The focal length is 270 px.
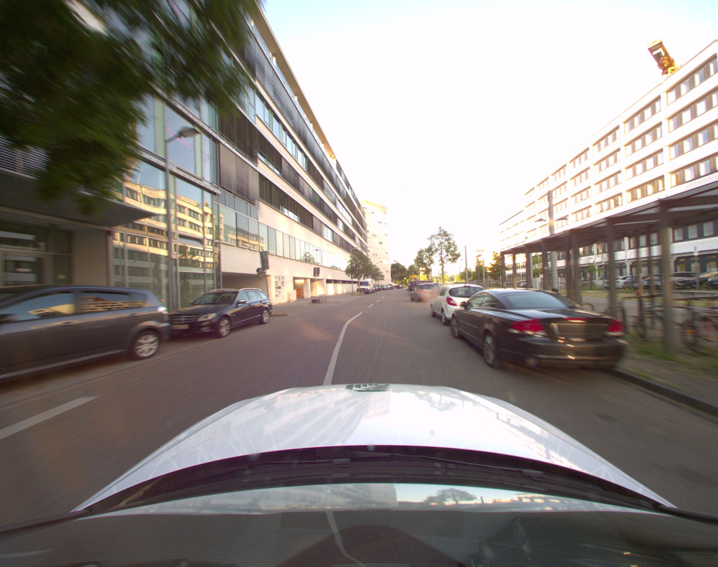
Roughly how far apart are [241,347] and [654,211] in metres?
9.11

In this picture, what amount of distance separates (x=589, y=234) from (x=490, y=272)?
192 ft

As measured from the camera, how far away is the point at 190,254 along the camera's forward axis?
15.2 metres

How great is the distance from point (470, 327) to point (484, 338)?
76 centimetres

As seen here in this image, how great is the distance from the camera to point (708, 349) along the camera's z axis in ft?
15.3

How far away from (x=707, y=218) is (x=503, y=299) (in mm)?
5471

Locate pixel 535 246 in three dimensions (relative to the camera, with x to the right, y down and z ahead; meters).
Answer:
(6.26, -1.28, 9.79)

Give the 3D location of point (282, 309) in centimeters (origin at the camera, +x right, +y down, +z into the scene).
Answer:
(-524, 179, 1730)

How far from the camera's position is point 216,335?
7.91 meters

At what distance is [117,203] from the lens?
16.0 ft

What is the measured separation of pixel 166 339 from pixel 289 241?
20.5m

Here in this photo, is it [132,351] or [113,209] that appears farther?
[132,351]

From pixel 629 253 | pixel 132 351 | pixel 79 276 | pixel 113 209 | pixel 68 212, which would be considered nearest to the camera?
pixel 113 209

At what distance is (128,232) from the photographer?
33.7ft

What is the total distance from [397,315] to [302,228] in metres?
18.9

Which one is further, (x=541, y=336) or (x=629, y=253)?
(x=629, y=253)

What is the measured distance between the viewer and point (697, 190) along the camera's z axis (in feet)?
14.0

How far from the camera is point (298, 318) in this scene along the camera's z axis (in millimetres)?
12794

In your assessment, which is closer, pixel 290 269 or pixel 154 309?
pixel 154 309

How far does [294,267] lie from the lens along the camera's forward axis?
26374 millimetres

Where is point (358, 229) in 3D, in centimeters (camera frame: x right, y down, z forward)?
(-132, -1294, 6763)

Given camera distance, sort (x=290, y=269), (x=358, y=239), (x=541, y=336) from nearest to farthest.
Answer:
(x=541, y=336) < (x=290, y=269) < (x=358, y=239)

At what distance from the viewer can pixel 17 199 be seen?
679 cm
